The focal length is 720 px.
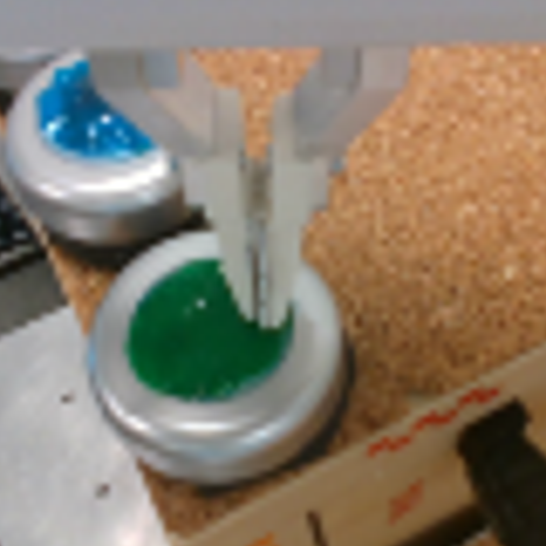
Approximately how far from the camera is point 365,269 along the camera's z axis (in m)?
0.225

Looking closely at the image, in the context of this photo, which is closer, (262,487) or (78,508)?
(262,487)

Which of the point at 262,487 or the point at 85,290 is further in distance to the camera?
the point at 85,290

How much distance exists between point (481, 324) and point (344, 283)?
0.042m

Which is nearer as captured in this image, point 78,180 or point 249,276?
point 78,180

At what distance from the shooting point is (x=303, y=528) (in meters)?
0.253

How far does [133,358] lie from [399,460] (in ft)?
0.346

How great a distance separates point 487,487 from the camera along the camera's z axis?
25.4 centimetres

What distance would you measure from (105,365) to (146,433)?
2.1 cm

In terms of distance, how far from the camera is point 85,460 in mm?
648

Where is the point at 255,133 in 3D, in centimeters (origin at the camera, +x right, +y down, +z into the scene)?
(-0.6, -5.1, 26.0)

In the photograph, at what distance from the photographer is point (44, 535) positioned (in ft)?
2.029

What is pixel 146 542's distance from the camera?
605mm

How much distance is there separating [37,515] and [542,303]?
54.3cm

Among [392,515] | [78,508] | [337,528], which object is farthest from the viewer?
[78,508]

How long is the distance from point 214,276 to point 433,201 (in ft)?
0.293

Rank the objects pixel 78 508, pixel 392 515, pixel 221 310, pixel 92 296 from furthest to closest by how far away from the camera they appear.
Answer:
pixel 78 508, pixel 392 515, pixel 92 296, pixel 221 310

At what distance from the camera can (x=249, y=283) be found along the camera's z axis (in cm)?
23.8

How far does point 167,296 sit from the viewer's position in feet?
0.591

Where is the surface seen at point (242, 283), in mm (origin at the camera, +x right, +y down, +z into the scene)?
(-10, 3, 237)

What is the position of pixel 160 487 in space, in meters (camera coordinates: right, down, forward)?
(-0.031, 0.059, 0.198)

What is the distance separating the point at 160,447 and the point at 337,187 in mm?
111

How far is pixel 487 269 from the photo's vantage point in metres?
0.219
